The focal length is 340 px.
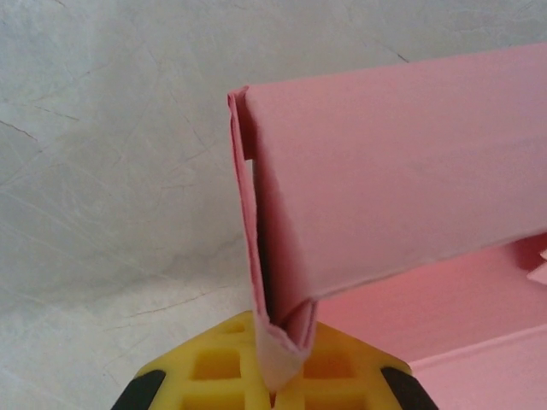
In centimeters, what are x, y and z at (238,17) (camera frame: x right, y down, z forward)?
(-1.3, -8.1, 14.2)

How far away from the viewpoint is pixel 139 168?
13.5 cm

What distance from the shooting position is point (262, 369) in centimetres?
6.2

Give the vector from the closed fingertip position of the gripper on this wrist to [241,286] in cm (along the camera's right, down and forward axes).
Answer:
(-1.2, -0.2, 4.6)

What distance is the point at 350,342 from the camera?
0.238 feet

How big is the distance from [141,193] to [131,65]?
0.05 meters

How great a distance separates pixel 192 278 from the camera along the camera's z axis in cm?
13.6

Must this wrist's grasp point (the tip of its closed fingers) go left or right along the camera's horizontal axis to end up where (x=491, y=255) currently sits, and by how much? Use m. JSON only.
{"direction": "right", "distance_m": 0.098}

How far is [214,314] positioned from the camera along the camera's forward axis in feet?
0.45

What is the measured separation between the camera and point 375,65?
0.15 meters

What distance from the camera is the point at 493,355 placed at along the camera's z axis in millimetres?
144

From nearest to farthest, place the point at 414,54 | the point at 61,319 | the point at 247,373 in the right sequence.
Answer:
the point at 247,373 → the point at 61,319 → the point at 414,54

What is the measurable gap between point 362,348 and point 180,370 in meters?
0.04

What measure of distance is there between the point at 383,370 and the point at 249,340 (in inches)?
1.11

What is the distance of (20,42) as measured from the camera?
0.13 m

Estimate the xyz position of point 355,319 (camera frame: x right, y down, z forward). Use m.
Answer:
(0.035, 0.046, 0.135)

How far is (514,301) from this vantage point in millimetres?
145

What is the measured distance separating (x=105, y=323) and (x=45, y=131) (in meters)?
0.08

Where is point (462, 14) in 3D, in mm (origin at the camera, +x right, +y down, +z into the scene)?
(92, -91, 157)

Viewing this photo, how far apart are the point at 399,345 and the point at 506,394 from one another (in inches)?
2.30

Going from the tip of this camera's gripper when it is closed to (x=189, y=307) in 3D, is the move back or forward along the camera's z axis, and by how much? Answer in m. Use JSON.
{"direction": "forward", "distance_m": 0.043}

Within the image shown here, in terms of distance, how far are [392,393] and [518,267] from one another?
0.13m

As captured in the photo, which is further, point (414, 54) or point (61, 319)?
point (414, 54)

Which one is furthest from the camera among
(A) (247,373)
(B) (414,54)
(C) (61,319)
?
(B) (414,54)

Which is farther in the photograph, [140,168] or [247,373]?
[140,168]

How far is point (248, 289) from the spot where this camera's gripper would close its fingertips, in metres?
0.05

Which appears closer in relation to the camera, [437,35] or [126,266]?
[126,266]
